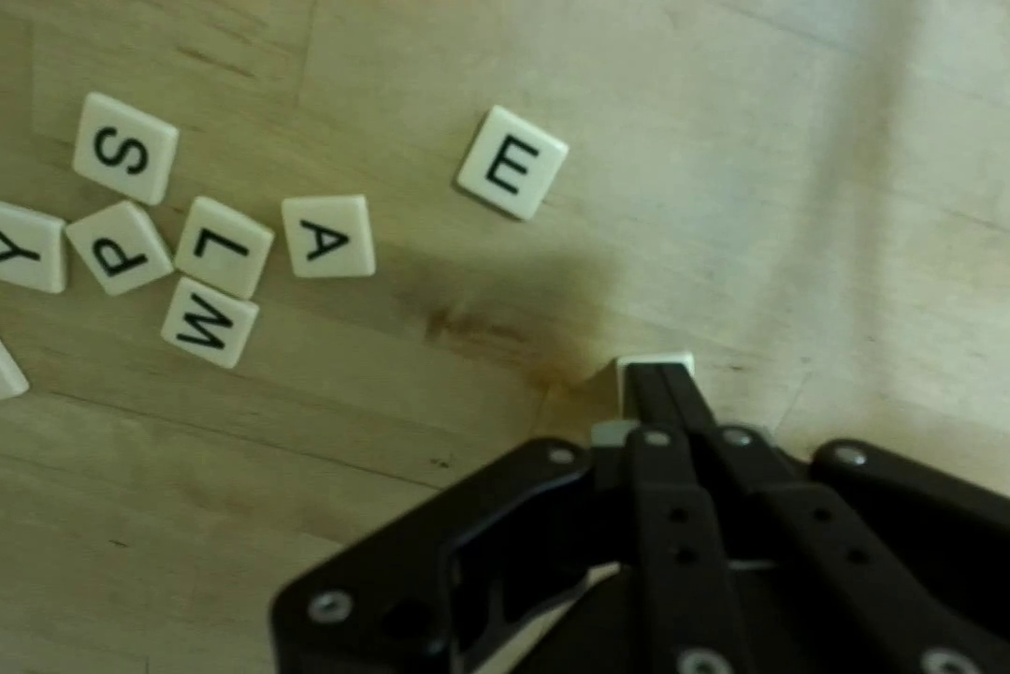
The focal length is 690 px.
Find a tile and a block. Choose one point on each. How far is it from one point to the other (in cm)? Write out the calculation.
Tile: at (114, 237), depth ≈ 15.8 cm
Block: at (126, 143), depth ≈ 14.9 cm
Offset in the image plane ≈ 2.1 cm
Depth offset = 15.8 - 14.9 = 0.9 cm
Straight-line distance = sqrt(offset in the image plane^2 + depth offset^2) = sqrt(2.1^2 + 0.9^2) = 2.3 cm
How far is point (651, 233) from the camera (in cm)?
15.9
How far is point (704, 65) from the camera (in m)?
0.143
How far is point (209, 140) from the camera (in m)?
0.153
